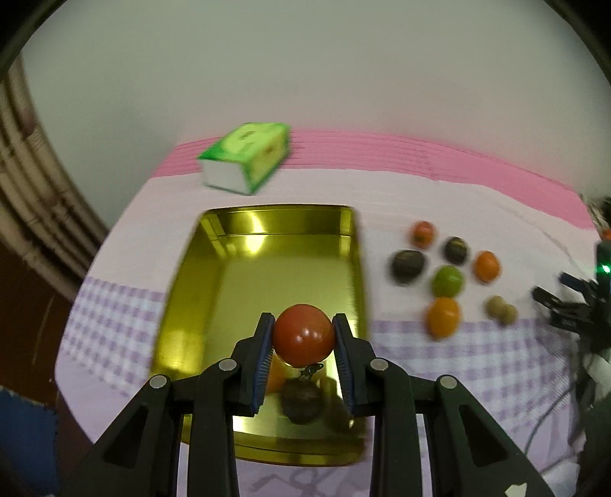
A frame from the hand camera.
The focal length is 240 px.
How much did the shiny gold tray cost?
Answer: Can't tell from the photo.
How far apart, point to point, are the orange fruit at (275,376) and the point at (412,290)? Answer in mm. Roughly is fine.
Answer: 162 mm
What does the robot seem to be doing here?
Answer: Moving round produce with a gripper.
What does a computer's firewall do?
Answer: Filters network traffic.
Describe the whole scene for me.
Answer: A black gripper holds a round red item over a shiny gold tray on a table. Several round pieces of produce lie to the right of the tray, and a green and white box sits behind it. The table has a pink, white and checked covering, with a plain pale wall behind.
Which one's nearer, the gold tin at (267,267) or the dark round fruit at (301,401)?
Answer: The dark round fruit
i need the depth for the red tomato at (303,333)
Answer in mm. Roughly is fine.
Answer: 101 mm
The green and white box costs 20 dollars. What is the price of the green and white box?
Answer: The green and white box costs 20 dollars.
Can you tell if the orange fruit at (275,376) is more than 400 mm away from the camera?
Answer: No
